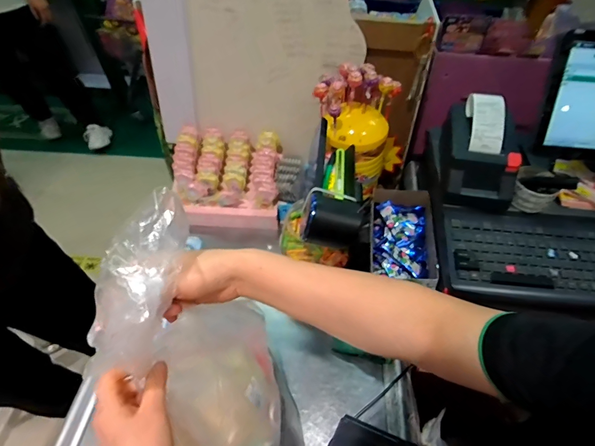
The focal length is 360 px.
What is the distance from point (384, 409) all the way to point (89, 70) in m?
2.741

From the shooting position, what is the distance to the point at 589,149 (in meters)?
0.590

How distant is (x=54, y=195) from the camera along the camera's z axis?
2.254m

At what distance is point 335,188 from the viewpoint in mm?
579

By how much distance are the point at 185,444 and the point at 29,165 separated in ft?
7.483

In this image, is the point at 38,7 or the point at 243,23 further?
the point at 38,7

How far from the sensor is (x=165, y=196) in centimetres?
30.7

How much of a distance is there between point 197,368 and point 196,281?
0.360ft

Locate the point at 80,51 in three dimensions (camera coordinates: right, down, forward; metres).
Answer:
(-1.356, -1.079, 2.420)

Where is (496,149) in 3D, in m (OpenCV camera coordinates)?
(0.357, -0.132, 0.613)

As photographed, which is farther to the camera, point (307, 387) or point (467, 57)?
point (467, 57)

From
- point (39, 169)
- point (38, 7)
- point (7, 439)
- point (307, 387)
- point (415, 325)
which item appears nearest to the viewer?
point (415, 325)

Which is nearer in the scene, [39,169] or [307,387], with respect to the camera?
[307,387]

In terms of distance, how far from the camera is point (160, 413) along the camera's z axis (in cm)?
33.8

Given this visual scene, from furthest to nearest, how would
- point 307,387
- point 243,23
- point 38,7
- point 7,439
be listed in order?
point 38,7 → point 7,439 → point 243,23 → point 307,387

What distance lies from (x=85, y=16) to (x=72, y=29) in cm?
19.2

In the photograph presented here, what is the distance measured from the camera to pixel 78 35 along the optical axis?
2.356 metres

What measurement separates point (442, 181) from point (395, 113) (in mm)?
230

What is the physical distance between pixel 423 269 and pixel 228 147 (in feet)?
1.641

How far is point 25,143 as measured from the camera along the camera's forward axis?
230.9 centimetres

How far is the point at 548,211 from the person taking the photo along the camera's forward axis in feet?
2.048

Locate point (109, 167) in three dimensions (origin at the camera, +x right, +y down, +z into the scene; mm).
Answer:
(-1127, -337, 2309)

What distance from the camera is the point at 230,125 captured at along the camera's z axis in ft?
2.721
